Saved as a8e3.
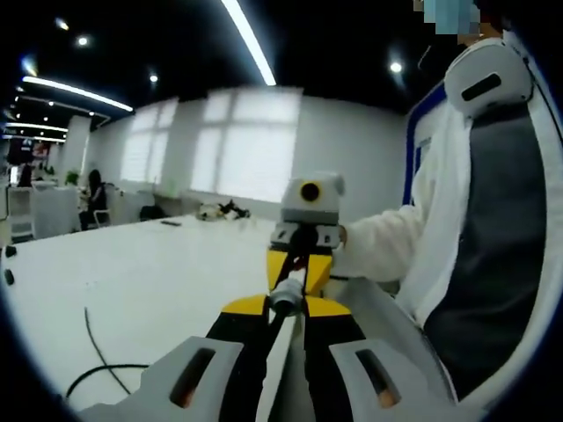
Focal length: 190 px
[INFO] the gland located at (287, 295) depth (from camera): 0.4 ft.
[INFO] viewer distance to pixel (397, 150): 7.2 ft.
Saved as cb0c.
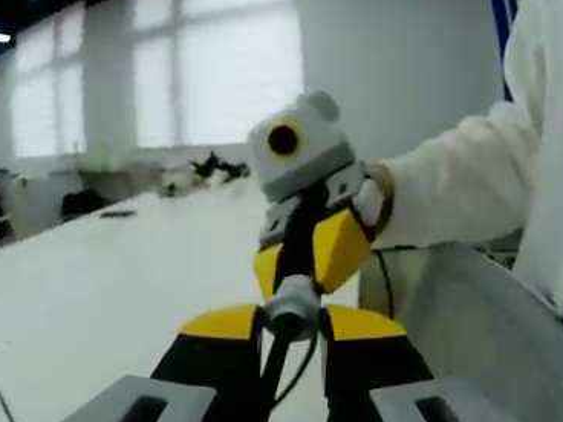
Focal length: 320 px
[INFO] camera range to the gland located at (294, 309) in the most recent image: 0.4 ft.
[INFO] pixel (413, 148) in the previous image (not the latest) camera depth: 6.6 ft.
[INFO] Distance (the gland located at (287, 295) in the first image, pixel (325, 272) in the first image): 0.2 ft.
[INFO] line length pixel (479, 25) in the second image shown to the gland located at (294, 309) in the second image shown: 9.1 ft.
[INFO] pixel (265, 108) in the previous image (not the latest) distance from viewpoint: 7.9 ft.
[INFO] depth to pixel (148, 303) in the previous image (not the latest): 1.2 ft.
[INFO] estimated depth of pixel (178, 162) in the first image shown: 8.6 ft.
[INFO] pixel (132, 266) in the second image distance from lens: 2.7 ft.
